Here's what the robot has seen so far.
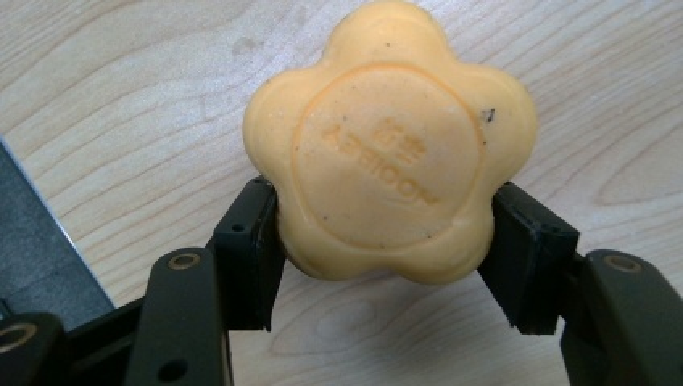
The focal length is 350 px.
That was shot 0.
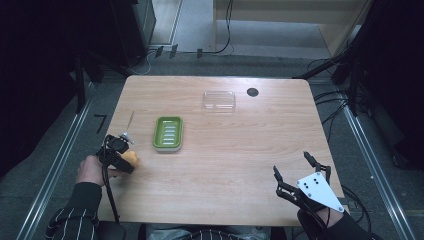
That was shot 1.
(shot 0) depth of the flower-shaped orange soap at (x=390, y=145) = 2.8 inches
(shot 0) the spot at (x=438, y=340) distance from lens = 5.0 inches
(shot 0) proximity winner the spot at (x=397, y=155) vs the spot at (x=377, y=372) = the spot at (x=397, y=155)
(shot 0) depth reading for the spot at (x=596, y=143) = 4.3 inches
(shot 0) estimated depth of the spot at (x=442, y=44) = 2.9 inches
